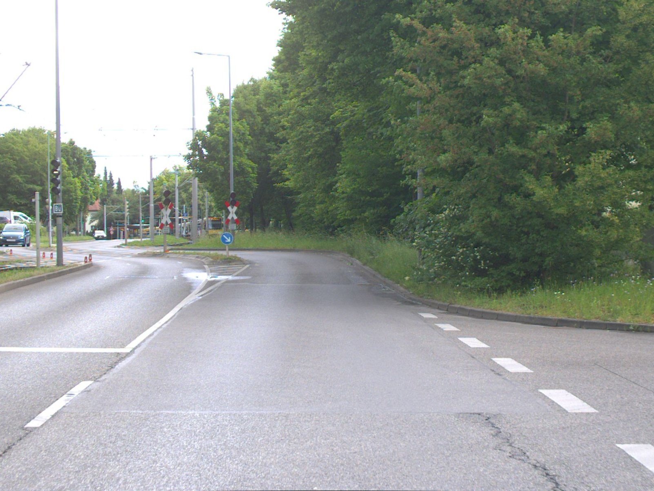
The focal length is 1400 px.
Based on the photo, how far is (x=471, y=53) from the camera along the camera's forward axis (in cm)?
3106

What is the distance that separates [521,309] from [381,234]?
24.5 m

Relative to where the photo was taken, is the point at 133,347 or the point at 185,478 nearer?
the point at 185,478

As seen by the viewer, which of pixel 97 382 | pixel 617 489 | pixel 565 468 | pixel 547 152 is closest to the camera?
pixel 617 489

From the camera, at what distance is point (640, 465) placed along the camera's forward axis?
29.3 ft

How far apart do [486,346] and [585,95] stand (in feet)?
29.1

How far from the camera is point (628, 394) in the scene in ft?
40.7

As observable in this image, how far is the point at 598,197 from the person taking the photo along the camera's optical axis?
24104 millimetres

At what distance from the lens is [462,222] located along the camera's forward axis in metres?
26.7

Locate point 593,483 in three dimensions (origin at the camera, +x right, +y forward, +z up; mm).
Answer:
(1557, 8198, -1382)

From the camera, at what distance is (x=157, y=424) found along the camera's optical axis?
10542mm

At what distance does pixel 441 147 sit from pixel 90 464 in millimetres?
18279

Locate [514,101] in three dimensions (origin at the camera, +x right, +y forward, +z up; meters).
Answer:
(3.62, 27.02, 2.76)

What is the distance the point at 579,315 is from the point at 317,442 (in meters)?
13.1

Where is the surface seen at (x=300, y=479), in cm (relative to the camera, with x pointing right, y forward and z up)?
(-16, 834, -138)

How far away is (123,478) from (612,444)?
3.42 meters

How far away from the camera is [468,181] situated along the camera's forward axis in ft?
103

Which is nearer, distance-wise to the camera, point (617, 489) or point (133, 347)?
point (617, 489)

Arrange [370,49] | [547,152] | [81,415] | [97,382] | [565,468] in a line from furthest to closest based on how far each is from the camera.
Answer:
[370,49] > [547,152] > [97,382] > [81,415] > [565,468]

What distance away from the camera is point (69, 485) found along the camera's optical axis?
820cm

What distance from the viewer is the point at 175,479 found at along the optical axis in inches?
327

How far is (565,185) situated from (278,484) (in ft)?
61.5

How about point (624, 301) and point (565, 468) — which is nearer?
point (565, 468)
